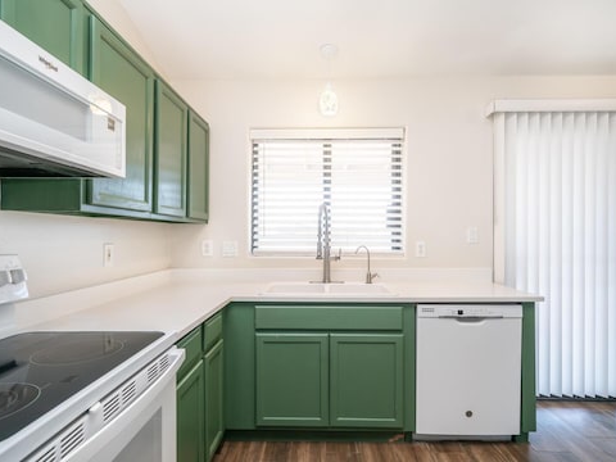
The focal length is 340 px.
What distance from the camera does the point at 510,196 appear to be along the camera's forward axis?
240 cm

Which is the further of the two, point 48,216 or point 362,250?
point 362,250

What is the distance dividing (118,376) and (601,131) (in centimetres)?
316

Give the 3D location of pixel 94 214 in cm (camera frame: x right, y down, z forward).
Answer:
(-84, -6, 135)

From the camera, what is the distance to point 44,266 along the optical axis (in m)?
1.42

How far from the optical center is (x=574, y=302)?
93.1 inches

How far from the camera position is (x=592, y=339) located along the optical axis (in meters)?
2.35

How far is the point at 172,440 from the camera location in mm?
1132

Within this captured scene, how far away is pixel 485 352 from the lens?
6.22 ft

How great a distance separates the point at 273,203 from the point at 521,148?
1856mm

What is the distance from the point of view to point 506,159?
241 centimetres

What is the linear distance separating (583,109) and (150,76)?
2.77m

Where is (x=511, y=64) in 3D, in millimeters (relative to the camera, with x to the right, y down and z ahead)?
(1431, -1167, 2348)

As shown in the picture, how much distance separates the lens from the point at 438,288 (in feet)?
7.23

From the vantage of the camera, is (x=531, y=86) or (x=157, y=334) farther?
(x=531, y=86)

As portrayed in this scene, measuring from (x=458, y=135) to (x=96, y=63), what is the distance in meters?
2.26

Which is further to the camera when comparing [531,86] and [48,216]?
[531,86]

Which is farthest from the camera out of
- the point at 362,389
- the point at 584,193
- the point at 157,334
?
the point at 584,193

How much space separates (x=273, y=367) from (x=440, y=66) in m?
2.30

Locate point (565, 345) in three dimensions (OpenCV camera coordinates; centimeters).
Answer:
(182, 81, 236)

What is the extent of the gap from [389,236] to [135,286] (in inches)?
69.1

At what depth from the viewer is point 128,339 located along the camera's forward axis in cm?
112

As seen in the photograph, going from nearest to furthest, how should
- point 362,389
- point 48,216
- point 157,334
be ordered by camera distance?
1. point 157,334
2. point 48,216
3. point 362,389
